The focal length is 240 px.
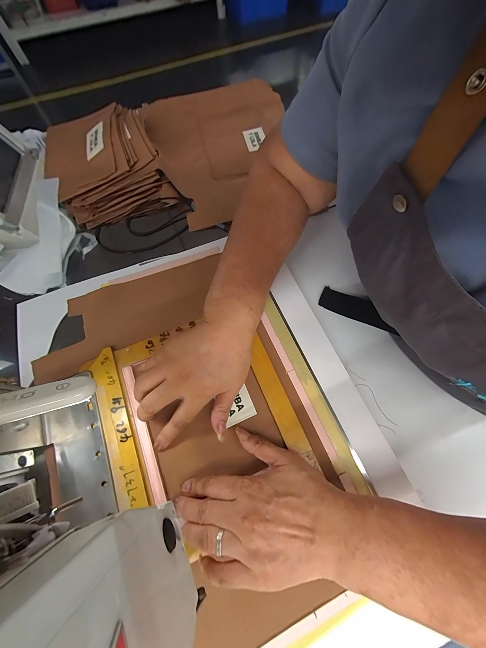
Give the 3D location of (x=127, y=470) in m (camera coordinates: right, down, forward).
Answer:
(-0.124, 0.156, 0.255)

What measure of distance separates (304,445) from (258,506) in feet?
0.286

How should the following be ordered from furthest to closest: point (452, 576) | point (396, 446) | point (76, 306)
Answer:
point (76, 306) > point (396, 446) > point (452, 576)

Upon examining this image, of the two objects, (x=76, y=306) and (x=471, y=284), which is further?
(x=76, y=306)

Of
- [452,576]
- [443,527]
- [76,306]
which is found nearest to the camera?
[452,576]

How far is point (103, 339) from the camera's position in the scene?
31.8cm

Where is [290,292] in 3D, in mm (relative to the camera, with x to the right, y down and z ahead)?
(70, -46, 353)

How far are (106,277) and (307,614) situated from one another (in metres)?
0.447

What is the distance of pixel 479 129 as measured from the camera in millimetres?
144

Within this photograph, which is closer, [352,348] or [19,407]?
[19,407]

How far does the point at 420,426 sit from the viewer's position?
11.90 inches

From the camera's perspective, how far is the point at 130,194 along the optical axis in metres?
0.392

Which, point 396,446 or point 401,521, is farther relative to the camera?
point 396,446

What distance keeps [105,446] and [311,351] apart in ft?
0.888

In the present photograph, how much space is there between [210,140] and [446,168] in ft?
1.565

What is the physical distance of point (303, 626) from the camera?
219 millimetres

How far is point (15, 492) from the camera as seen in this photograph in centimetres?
13.7

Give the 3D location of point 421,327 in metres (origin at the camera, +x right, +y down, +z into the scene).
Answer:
(0.147, 0.003, 0.197)

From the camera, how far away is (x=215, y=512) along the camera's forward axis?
0.698ft

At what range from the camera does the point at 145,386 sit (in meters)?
0.250

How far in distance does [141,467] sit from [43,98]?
9.446ft

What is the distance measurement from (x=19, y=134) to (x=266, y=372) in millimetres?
595

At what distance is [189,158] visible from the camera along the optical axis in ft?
1.570
